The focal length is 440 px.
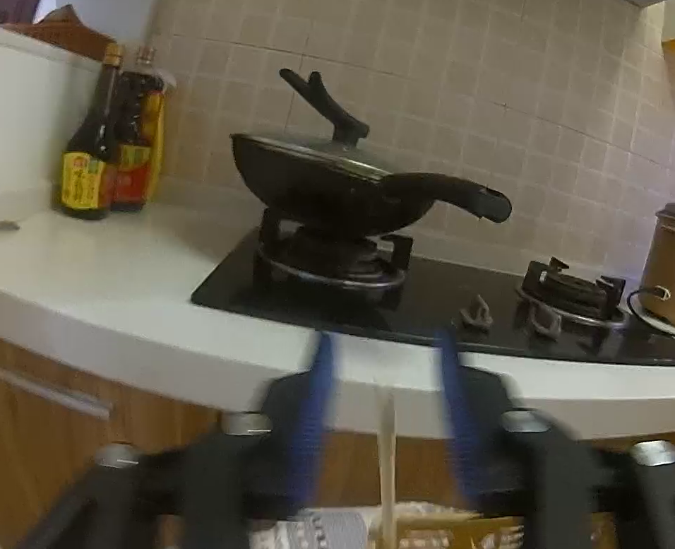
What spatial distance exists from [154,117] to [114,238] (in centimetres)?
29.7

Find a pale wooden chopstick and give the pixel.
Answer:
[387, 463]

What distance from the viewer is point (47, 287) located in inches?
13.87

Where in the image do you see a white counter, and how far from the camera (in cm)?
(106,290), 39.0 cm

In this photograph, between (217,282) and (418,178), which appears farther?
(217,282)

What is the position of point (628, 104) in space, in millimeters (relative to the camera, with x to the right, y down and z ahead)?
(719, -413, 841)

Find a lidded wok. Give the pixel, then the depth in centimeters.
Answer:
(332, 184), 49.1 centimeters

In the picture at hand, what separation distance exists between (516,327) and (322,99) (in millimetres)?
382

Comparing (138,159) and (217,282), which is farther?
(138,159)

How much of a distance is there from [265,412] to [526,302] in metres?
0.64

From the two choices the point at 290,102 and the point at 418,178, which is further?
the point at 290,102

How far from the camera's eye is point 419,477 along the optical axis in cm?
37.6

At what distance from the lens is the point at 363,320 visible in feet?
1.50

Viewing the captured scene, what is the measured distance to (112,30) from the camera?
0.74 metres

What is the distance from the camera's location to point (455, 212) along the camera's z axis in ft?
2.98

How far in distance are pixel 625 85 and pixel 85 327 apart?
3.839ft

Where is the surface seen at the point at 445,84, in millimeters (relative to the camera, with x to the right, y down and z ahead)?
(223, -399, 832)

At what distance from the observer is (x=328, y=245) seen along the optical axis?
1.985ft

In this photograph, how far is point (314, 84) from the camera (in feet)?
1.60

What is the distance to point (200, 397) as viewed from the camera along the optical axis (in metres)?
0.34
